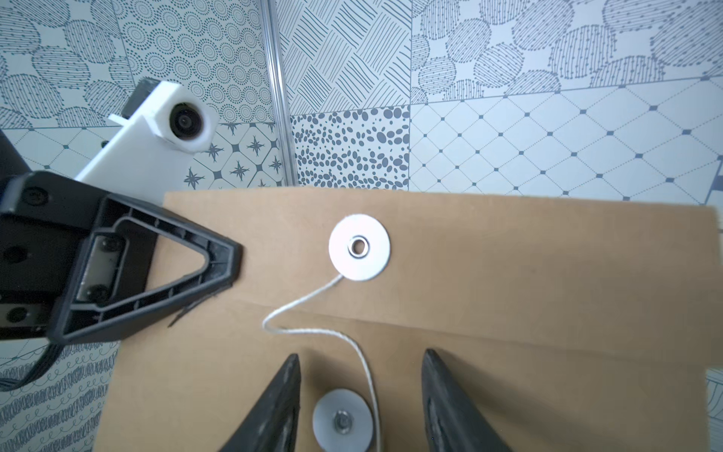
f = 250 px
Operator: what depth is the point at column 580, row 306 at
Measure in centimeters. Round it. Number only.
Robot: 8
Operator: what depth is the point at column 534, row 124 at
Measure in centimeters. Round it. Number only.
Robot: 39
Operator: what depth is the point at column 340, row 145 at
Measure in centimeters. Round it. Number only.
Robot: 65
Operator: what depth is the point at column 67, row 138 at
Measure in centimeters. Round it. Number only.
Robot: 42
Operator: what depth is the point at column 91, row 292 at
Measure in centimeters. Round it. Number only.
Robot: 11
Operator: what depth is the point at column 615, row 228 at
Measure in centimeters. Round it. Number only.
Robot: 8
